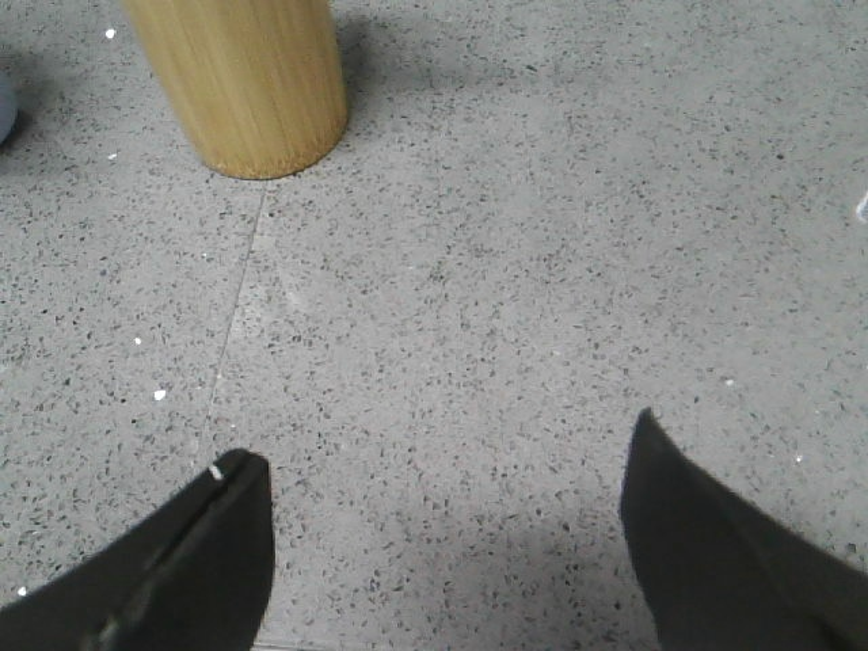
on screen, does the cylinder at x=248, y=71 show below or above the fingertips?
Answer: above
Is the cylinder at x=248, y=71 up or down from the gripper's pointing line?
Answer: up
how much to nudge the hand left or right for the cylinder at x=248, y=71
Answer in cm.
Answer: left 7.5 centimeters
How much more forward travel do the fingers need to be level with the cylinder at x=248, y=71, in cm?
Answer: 18.1 centimeters
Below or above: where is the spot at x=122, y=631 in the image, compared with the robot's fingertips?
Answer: below
